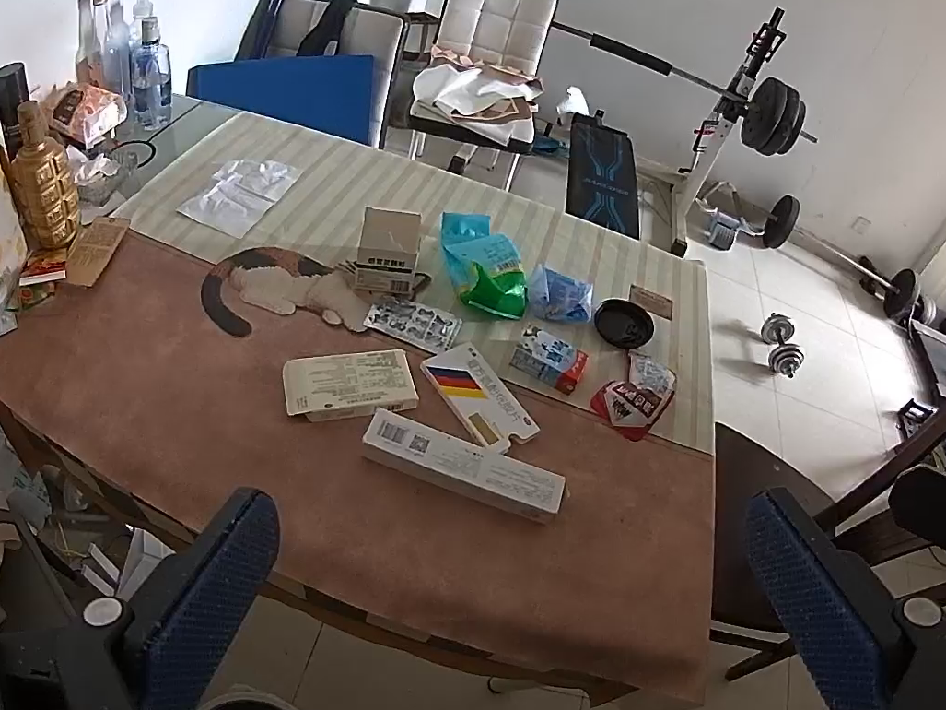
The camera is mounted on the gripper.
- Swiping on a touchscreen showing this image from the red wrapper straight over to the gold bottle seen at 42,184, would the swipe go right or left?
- left
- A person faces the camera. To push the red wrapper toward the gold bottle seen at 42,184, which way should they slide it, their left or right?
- right
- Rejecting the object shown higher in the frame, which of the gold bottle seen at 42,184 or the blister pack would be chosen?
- the blister pack
